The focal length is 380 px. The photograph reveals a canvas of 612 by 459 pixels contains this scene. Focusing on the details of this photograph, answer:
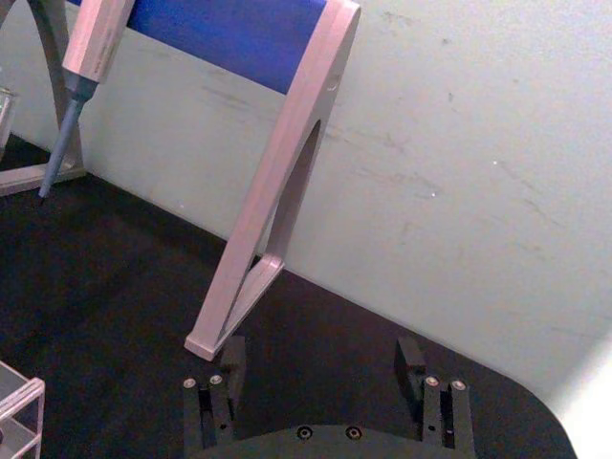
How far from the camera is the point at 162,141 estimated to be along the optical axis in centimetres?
44.7

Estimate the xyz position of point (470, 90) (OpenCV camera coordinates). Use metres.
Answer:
(0.153, -0.128, 0.343)

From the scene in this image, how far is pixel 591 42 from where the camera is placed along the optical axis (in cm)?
30.8

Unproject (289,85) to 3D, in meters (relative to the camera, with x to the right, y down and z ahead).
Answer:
(-0.010, -0.100, 0.260)

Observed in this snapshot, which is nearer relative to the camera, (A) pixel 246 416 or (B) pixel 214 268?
(A) pixel 246 416

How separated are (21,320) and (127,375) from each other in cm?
8.9

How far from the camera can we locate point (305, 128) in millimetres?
256

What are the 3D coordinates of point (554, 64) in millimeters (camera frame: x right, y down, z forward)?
(215, -142, 320)

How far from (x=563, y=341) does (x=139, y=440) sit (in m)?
0.412

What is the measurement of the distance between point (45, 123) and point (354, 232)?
16.80 inches

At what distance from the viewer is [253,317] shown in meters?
0.359

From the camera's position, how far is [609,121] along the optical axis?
32.3 centimetres

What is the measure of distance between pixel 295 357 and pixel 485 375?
8.79 inches

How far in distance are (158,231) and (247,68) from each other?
235 millimetres

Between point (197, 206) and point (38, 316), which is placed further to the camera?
point (197, 206)

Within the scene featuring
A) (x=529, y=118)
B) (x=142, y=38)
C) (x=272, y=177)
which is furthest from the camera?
(x=142, y=38)

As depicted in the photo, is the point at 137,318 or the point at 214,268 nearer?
the point at 137,318

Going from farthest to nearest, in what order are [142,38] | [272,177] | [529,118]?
[142,38]
[529,118]
[272,177]

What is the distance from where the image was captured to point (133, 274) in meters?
0.351

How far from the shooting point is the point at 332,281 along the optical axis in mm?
445

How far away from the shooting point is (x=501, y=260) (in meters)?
0.385

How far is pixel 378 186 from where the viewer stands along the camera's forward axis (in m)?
0.395

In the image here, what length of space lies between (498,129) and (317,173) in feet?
0.588
